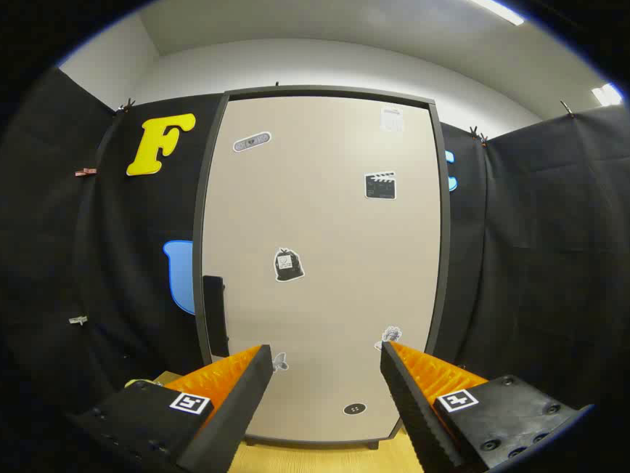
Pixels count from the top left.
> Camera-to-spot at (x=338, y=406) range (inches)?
12.6 inches
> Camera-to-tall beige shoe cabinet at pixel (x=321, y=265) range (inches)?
12.5 inches
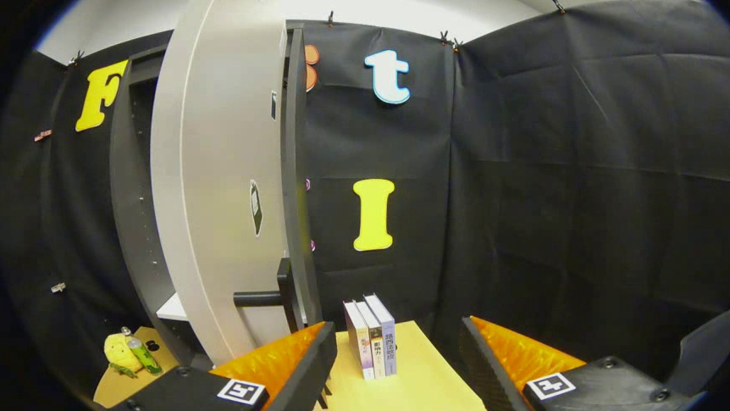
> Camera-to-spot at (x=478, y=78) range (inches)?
37.4 inches
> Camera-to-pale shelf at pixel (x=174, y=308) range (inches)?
17.8 inches
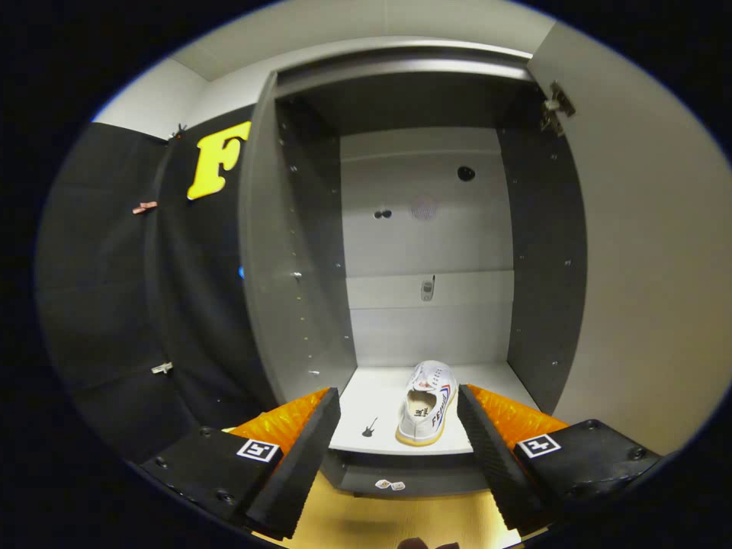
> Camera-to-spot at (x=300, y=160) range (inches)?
12.4 inches
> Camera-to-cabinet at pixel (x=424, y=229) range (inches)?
18.5 inches
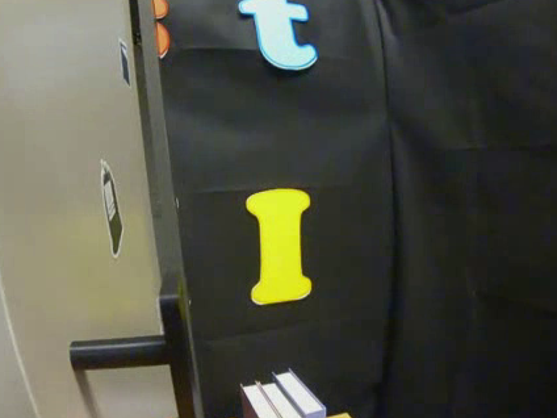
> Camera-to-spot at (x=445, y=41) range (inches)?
36.5 inches
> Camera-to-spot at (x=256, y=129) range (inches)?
39.4 inches
